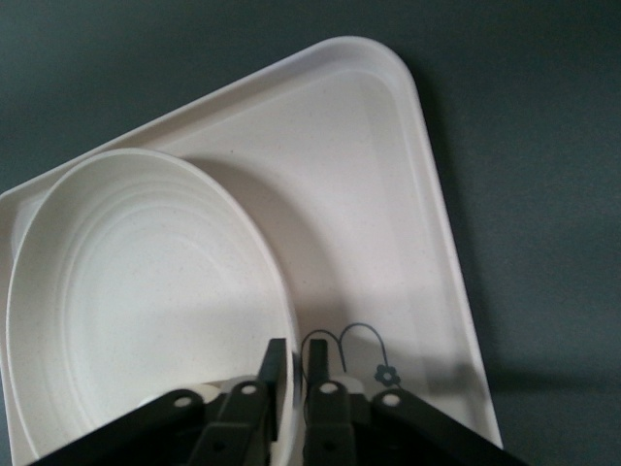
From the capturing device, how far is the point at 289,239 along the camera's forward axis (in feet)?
0.56

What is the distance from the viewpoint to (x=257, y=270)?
0.590 ft

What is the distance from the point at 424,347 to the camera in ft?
0.48

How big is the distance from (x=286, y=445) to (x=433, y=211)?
0.11 m

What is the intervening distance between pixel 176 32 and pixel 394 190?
0.496ft

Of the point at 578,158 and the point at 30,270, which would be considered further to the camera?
the point at 30,270

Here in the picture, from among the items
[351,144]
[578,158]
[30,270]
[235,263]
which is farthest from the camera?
[30,270]

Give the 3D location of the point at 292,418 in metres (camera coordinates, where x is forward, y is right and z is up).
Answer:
(0.149, -0.008, -0.073)

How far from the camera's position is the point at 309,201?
0.17 metres

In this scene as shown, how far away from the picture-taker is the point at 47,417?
0.700ft

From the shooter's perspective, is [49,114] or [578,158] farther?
[49,114]

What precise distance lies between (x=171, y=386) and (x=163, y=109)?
0.496 ft

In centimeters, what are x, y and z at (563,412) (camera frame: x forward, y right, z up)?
(13.2, 8.9, -6.3)

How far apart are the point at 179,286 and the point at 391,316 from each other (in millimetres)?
113

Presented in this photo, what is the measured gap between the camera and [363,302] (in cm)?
15.7

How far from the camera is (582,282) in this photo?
130 millimetres

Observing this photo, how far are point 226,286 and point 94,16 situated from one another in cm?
19.2

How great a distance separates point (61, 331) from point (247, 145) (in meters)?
0.16

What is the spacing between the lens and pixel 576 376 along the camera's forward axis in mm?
132

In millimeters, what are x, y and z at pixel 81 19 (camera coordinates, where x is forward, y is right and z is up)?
(236, -147, 136)

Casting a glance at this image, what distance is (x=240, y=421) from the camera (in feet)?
0.33

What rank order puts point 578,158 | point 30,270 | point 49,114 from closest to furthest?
1. point 578,158
2. point 30,270
3. point 49,114

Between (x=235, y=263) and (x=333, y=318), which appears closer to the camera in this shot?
(x=333, y=318)
